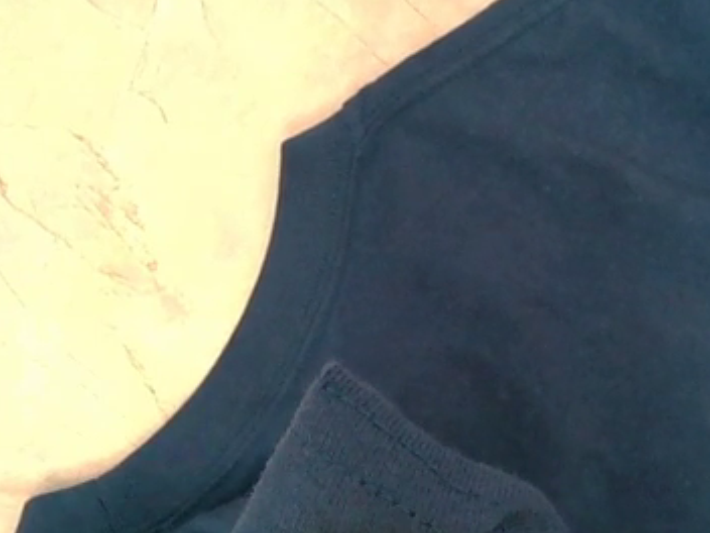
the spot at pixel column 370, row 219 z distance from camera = 25.9 cm.
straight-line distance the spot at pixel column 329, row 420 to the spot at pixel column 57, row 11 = 23.5 cm.
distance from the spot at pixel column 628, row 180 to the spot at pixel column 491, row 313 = 6.3 cm.
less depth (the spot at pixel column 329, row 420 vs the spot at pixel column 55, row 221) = The spot at pixel column 329, row 420.
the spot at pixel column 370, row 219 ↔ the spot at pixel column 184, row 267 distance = 6.2 cm.
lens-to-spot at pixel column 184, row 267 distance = 26.3 cm.
